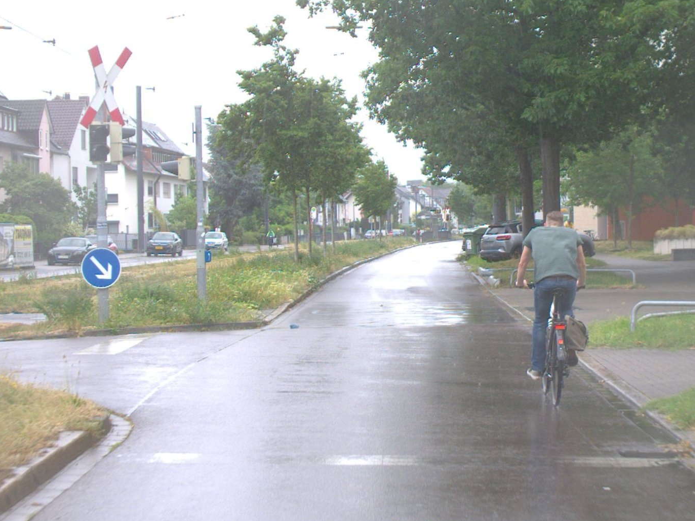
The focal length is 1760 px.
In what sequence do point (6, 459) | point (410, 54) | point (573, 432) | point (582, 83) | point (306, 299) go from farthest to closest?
point (410, 54)
point (582, 83)
point (306, 299)
point (573, 432)
point (6, 459)

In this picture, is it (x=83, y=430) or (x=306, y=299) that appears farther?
(x=306, y=299)

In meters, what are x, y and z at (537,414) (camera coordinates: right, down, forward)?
(1.62, 1.30, 14.92)

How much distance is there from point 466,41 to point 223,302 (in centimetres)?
1684

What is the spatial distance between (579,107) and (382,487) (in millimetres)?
32031

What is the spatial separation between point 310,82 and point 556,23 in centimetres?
1050

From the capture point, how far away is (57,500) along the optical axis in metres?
10.1

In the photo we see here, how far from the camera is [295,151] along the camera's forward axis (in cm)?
5177

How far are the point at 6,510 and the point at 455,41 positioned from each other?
3502 centimetres

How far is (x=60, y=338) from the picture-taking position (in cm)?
2462

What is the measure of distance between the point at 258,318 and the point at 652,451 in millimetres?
15306

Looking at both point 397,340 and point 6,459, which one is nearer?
point 6,459

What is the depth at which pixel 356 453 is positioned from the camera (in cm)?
1209

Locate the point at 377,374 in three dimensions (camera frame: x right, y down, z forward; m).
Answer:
(0.32, 1.19, 18.55)

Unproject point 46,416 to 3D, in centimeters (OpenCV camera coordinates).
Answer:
(-216, 111, 1268)

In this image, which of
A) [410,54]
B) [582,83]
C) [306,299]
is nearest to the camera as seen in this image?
[306,299]

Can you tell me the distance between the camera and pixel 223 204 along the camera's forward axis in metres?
26.4

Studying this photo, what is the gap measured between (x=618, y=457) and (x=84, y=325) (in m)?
14.1

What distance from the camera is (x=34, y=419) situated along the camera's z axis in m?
12.4

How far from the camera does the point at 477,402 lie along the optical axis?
15315 millimetres

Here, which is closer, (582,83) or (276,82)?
(582,83)

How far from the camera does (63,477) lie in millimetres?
10807

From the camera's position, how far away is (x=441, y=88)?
5321cm
